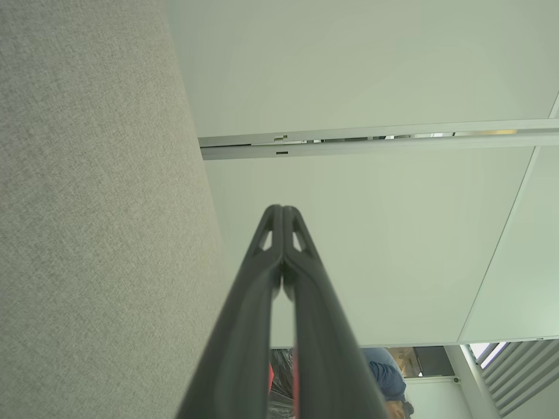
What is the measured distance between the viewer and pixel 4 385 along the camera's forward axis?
0.462 ft

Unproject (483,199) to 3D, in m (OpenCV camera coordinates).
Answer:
(0.611, -0.031, 0.851)

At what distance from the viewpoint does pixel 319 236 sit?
976 mm

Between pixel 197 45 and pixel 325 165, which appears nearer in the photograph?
pixel 197 45

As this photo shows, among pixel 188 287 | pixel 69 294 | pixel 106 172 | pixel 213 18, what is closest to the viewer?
pixel 69 294

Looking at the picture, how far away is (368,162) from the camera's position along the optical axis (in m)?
0.817

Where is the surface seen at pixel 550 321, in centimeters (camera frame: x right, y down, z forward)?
(108.9, 45.2, 112.2)

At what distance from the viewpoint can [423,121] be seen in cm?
75.2

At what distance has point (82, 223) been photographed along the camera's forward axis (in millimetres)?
190

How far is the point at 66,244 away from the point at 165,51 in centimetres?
24.8

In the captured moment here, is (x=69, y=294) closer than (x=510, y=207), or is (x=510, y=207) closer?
(x=69, y=294)

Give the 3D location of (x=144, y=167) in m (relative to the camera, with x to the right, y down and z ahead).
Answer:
(-0.128, -0.040, 0.264)

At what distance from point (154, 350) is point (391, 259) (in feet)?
2.931

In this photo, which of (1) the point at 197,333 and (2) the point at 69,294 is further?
(1) the point at 197,333

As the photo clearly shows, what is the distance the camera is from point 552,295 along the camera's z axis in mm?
1039

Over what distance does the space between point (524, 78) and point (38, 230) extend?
3.147 feet

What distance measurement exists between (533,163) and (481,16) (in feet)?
1.399

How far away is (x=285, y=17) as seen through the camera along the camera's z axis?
2.085 ft

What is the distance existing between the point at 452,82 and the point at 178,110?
2.221 feet

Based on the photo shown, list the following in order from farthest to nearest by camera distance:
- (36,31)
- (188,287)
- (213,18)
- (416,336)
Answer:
(416,336), (213,18), (188,287), (36,31)

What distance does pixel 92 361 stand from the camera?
7.90 inches

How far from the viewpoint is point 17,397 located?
148mm
